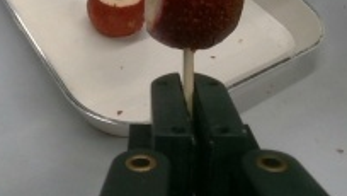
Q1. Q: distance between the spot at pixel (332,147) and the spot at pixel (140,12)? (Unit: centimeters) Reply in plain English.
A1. distance from the spot at pixel (332,147) to the spot at pixel (140,12) is roughly 11.0 cm

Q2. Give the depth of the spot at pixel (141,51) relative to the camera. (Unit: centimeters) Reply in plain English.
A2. The z-distance from the camera to the spot at pixel (141,51) is 18.6 cm.

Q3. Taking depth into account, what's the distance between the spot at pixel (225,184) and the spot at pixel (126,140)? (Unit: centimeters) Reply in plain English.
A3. Taking depth into account, the spot at pixel (225,184) and the spot at pixel (126,140) are 8.3 cm apart.

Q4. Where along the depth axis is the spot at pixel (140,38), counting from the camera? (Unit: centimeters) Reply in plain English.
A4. The range from the camera to the spot at pixel (140,38) is 19.1 cm.

